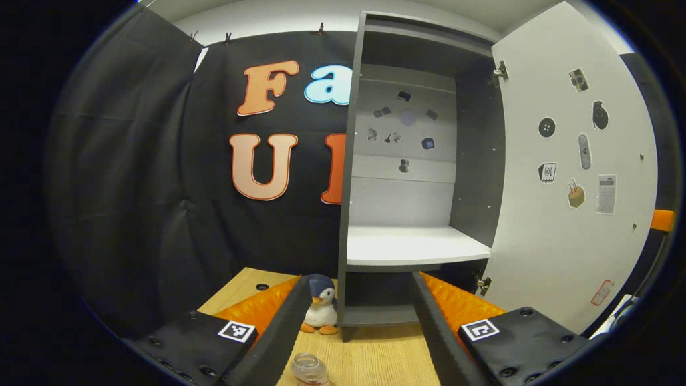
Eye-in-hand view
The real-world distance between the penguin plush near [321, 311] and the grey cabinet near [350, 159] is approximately 0.46 m.
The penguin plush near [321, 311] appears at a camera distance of 0.49 m.
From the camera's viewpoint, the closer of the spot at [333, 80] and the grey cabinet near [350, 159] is the grey cabinet near [350, 159].
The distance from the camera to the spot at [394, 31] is 0.34 m.
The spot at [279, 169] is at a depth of 0.80 m.
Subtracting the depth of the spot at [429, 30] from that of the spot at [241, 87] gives 0.45 m.
